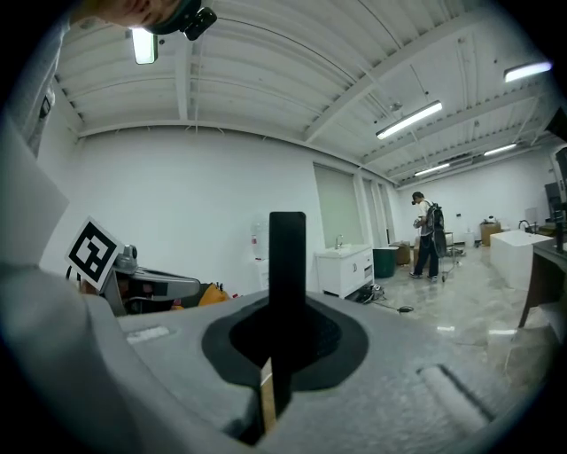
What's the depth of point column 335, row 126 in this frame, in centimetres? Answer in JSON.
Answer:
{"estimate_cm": 203}
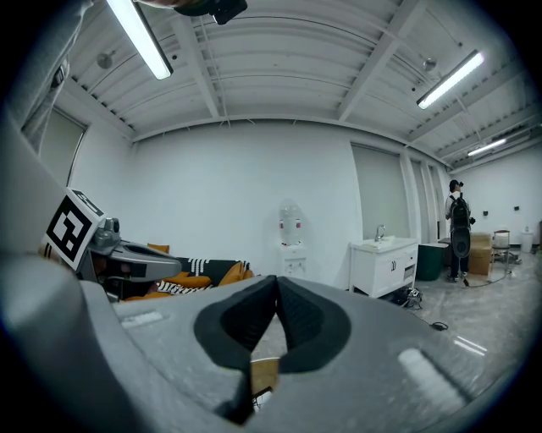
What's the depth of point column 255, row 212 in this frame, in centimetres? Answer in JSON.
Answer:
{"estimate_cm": 167}
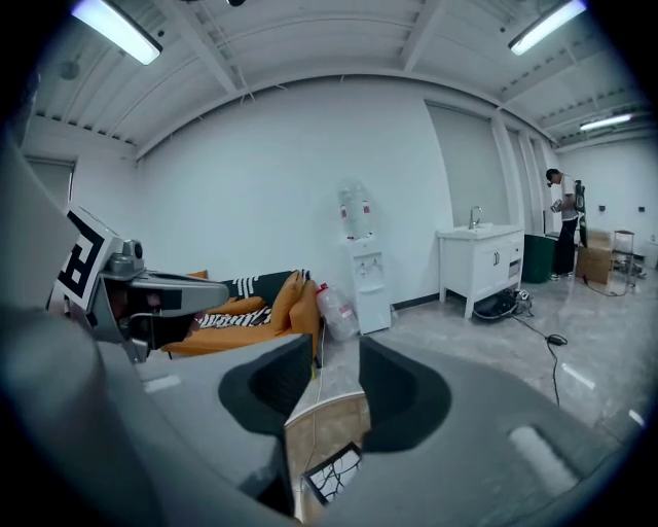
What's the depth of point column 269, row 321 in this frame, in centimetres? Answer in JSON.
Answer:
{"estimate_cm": 110}
